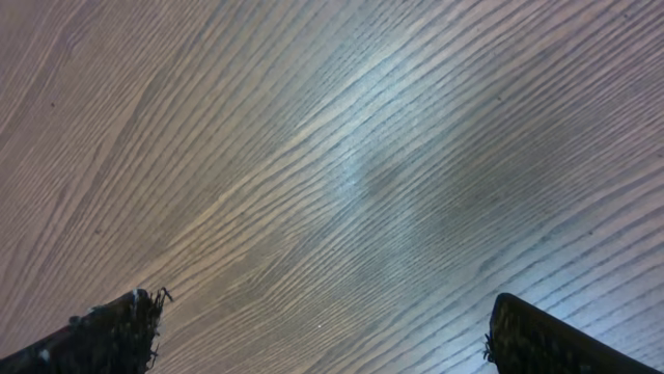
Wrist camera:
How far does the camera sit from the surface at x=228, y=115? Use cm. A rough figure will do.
The estimated depth of the surface at x=228, y=115 from the camera is 28 cm.
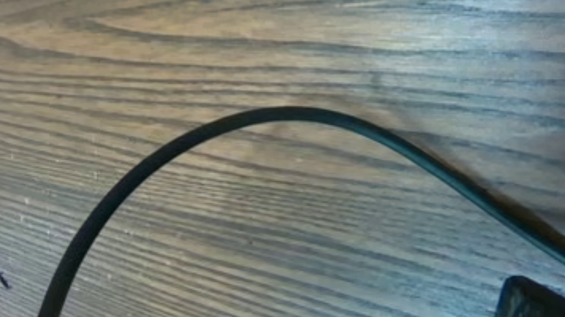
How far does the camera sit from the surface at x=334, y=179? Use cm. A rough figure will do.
The estimated depth of the surface at x=334, y=179 from the camera is 16 cm.
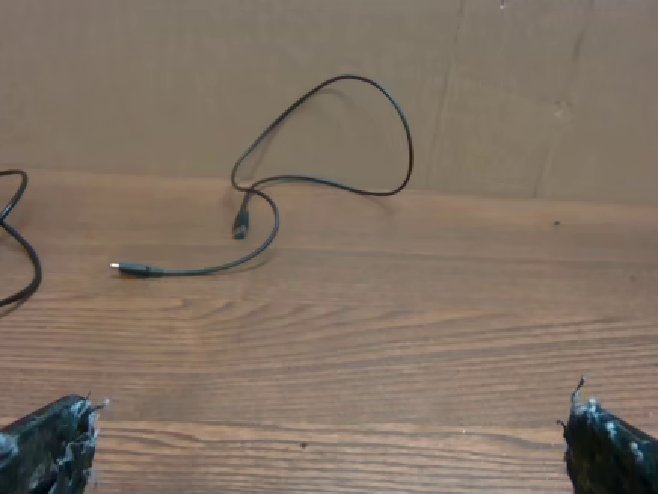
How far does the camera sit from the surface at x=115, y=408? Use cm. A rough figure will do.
The estimated depth of the surface at x=115, y=408 from the camera is 30 cm.
